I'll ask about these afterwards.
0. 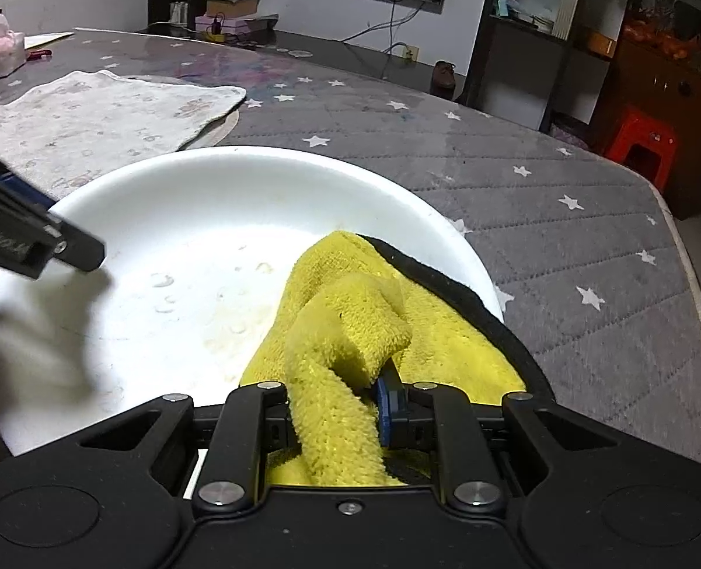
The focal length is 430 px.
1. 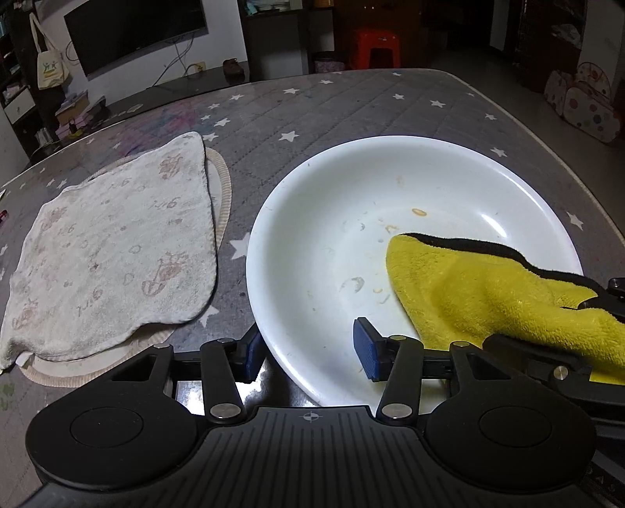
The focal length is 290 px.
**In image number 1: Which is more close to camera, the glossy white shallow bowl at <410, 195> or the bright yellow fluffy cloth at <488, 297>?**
Pretty sure it's the bright yellow fluffy cloth.

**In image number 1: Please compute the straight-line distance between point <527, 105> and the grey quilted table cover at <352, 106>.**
The distance is about 291.7 cm.

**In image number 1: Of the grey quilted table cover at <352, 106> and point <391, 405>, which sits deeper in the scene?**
The grey quilted table cover at <352, 106>, by depth.

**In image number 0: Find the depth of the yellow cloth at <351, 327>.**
It's 11.7 cm away.

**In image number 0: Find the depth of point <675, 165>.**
I'd estimate 173.5 cm.

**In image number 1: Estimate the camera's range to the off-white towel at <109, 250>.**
Approximately 23.3 cm.

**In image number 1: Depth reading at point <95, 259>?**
Looks like 22.9 cm.

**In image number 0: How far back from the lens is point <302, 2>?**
Looks like 210.7 cm.

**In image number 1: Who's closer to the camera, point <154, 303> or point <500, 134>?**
Point <154, 303> sits closer.

